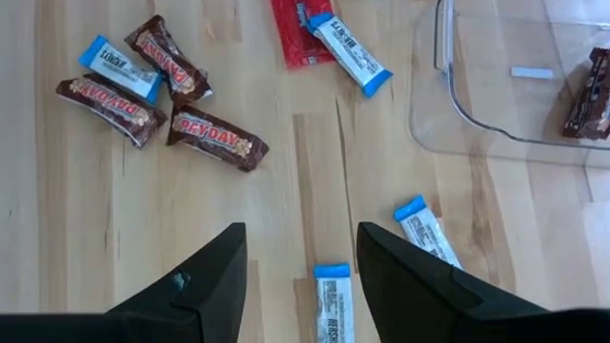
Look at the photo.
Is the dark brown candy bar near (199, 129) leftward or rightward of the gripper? Left
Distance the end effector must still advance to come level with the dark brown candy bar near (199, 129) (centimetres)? Approx. 22.6 cm
